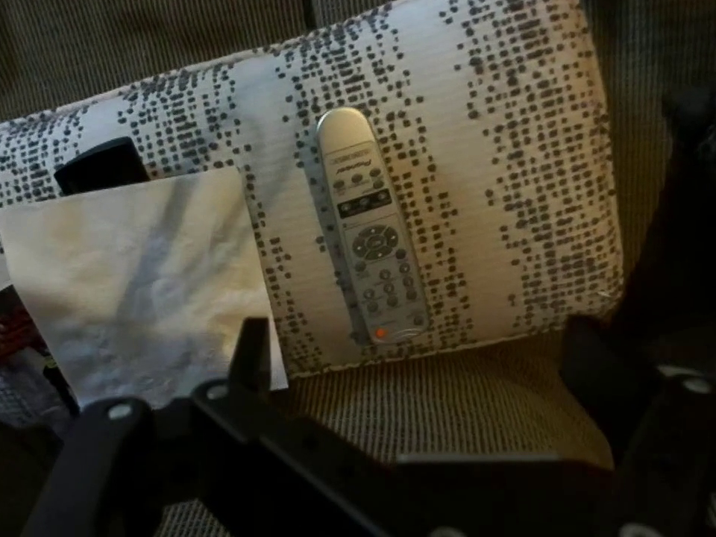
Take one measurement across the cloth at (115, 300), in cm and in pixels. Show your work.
Physical span ≈ 16.4 cm
Edge pixels: (32, 319), (261, 269)
Span in pixels = √((261 − 32)² + (319 − 269)²) = 234 px
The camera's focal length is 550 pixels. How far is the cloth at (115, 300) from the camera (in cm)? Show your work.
Depth = focal length × physical span / span in pixels = 550 × 16.4 / 234 = 38.5 cm
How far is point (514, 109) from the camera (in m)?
0.36
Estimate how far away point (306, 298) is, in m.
0.39
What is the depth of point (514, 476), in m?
0.09
